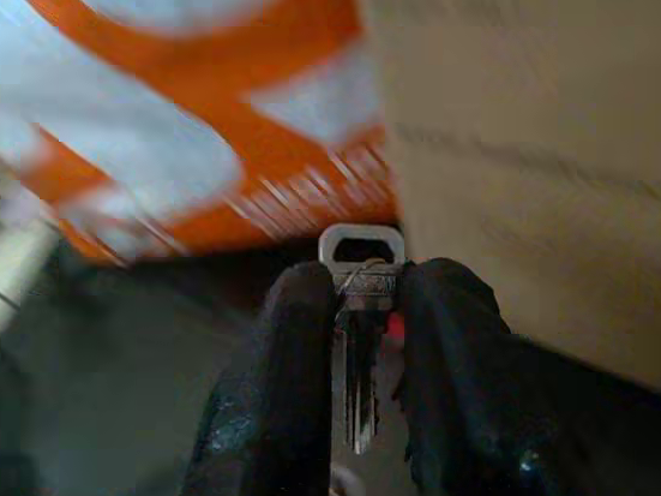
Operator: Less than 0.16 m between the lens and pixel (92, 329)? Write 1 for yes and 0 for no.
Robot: 0
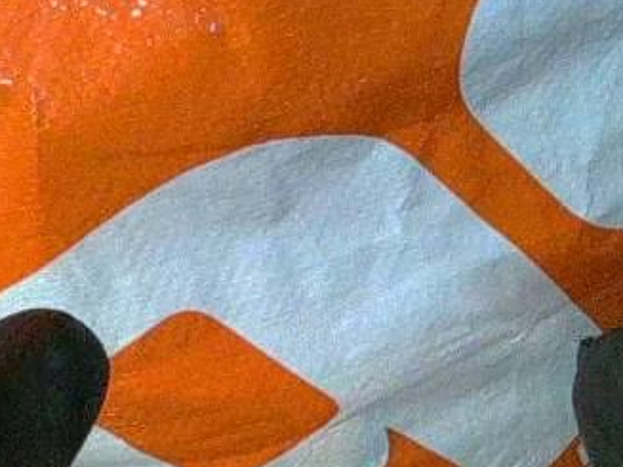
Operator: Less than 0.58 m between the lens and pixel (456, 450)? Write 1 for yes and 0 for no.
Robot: 1
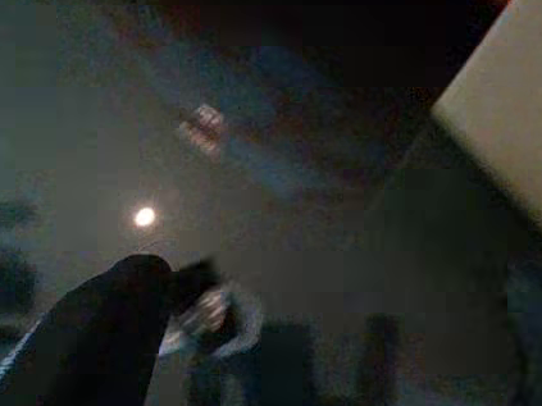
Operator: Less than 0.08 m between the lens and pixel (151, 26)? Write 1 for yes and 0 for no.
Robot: 0
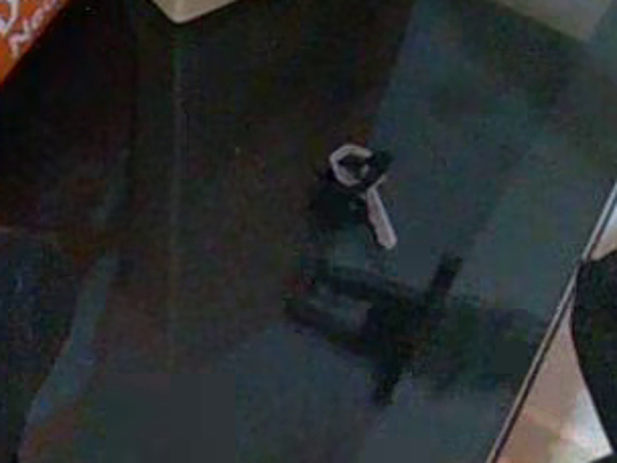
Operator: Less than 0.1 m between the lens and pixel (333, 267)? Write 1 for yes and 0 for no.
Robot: 0
